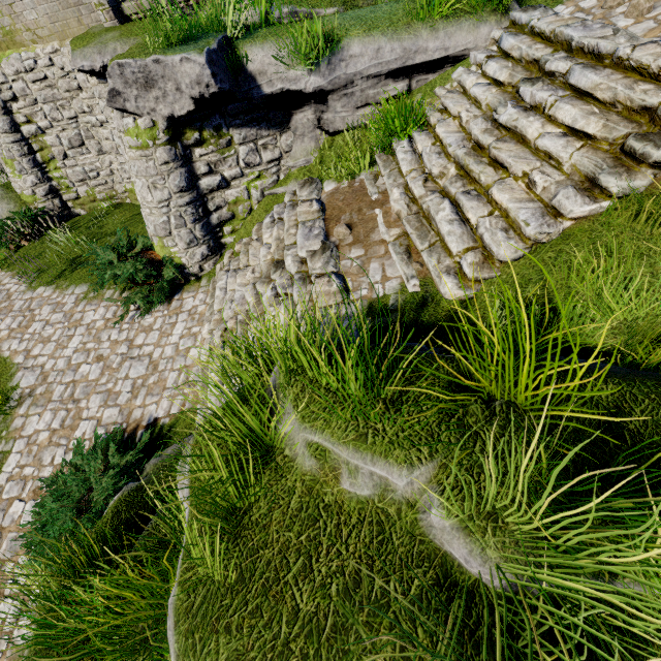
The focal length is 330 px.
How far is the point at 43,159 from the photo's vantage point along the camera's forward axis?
37.4 ft

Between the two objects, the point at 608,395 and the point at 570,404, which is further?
the point at 608,395

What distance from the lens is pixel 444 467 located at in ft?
6.02

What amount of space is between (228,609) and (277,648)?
36 centimetres

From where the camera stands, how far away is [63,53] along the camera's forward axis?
31.6 ft

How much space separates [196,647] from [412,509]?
1337mm

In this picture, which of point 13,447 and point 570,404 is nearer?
point 570,404

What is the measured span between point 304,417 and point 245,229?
7048 millimetres

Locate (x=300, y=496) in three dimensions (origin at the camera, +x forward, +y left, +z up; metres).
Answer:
(2.10, 0.19, -1.05)

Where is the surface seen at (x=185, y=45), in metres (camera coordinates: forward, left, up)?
(5.74, 2.52, 4.94)

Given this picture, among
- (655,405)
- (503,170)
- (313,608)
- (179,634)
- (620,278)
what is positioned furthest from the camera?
(503,170)

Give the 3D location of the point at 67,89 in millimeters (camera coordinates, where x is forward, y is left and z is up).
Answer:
(10148, 8071, 7405)

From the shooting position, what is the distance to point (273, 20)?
22.0ft

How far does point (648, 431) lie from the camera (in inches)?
76.5

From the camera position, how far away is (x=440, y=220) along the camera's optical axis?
4488mm

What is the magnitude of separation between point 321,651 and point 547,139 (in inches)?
205

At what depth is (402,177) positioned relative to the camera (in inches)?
230

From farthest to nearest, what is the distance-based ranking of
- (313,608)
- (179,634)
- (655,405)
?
(655,405)
(179,634)
(313,608)

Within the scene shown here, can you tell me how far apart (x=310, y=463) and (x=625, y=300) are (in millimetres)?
2948

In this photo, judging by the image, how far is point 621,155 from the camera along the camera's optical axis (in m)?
3.43

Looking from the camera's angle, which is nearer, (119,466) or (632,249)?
(632,249)

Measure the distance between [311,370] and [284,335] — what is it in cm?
38

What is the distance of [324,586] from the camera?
66.8 inches
